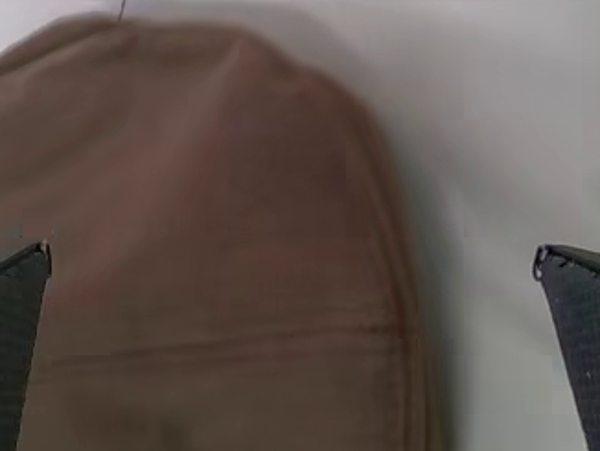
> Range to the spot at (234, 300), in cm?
Around 15.5 cm.
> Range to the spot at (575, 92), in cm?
Around 13.5 cm.
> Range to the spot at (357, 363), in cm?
Around 14.9 cm.
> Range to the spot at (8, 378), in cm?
Around 8.4 cm.
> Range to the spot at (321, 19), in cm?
Around 18.9 cm.
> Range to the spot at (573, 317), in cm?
Around 9.9 cm.
